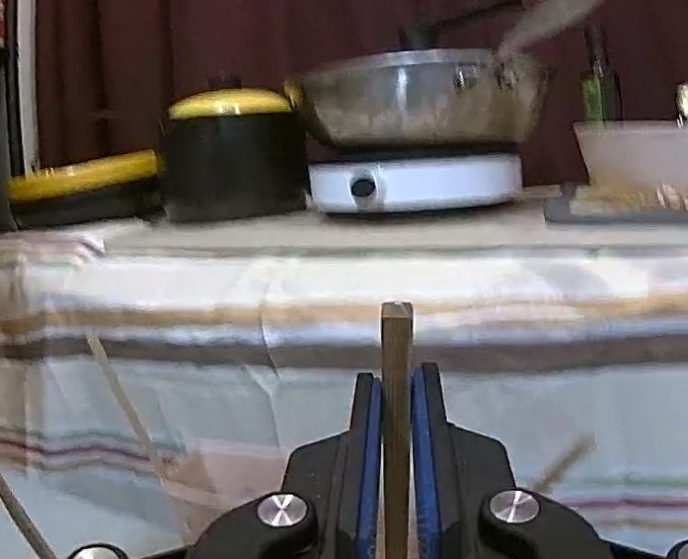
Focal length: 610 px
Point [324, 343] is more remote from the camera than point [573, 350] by 9.2 centimeters.
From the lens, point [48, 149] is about 121.2 centimeters away.
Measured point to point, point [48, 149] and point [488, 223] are 104.3 centimeters apart.
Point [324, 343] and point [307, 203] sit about 35.7 centimeters from each other.
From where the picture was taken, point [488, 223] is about 59.1 centimeters away.
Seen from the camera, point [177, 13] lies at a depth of 111.7 centimeters.
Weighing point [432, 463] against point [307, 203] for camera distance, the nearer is point [432, 463].
